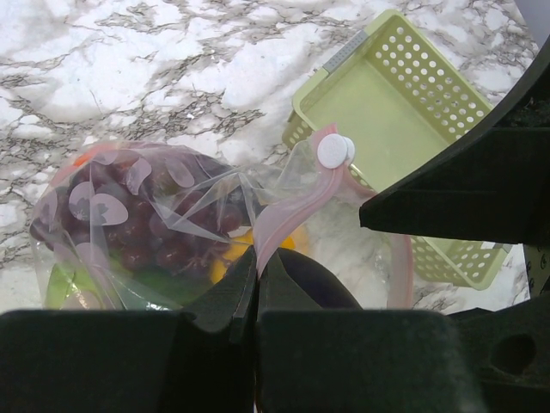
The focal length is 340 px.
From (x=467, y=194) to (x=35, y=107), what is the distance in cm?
41.0

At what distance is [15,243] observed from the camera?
32.3 cm

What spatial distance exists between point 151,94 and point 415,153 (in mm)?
358

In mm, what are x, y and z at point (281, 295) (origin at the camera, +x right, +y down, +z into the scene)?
(1, 22, 89)

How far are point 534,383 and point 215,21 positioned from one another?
481 mm

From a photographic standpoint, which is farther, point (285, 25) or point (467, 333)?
point (285, 25)

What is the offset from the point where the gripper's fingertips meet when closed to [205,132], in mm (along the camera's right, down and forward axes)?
(-79, -112, 251)

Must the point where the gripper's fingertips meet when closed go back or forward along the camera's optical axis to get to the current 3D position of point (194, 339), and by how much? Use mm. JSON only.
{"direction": "back", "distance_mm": 108}

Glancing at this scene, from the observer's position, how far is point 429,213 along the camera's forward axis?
166 millimetres

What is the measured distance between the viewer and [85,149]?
358 mm

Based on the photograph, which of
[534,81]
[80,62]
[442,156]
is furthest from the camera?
[80,62]

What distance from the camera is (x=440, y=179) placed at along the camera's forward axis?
152mm

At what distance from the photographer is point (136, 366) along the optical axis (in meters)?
0.030

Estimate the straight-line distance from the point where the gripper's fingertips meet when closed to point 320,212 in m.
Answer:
0.277

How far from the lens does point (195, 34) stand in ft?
1.384

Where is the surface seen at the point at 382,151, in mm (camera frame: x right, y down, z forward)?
(144, -81, 462)

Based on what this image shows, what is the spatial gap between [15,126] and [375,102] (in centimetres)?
43.7

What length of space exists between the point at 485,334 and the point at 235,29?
0.462 meters

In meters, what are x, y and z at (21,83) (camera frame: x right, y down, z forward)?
(-0.273, -0.134, 0.354)

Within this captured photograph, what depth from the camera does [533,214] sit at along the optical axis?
14.7cm

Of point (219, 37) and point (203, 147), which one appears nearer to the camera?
point (203, 147)

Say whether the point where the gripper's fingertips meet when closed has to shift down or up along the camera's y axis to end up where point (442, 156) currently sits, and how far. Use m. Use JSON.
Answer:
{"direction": "up", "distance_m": 0.044}

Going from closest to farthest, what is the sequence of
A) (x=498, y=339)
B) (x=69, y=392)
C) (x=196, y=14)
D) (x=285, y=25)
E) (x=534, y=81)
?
(x=69, y=392) < (x=498, y=339) < (x=534, y=81) < (x=196, y=14) < (x=285, y=25)

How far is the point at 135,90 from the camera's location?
386mm

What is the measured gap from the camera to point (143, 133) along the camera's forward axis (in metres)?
0.378

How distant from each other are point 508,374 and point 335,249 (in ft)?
1.148

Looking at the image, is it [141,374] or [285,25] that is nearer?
[141,374]
